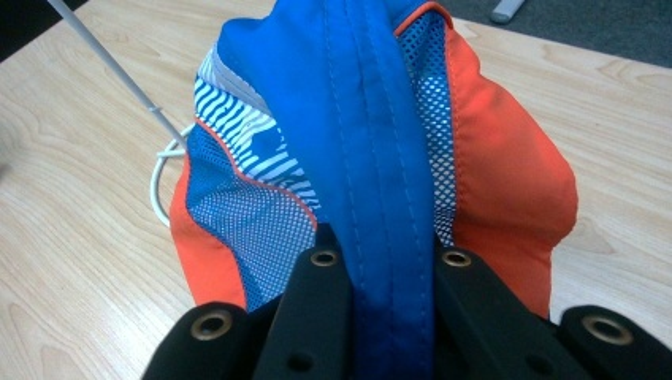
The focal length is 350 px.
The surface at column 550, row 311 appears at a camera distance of 22 cm.
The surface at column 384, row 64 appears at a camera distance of 8 cm.
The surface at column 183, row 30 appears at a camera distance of 45 cm.
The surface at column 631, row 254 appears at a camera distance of 23 cm.
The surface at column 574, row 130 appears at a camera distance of 28 cm.
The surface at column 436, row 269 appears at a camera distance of 7 cm.
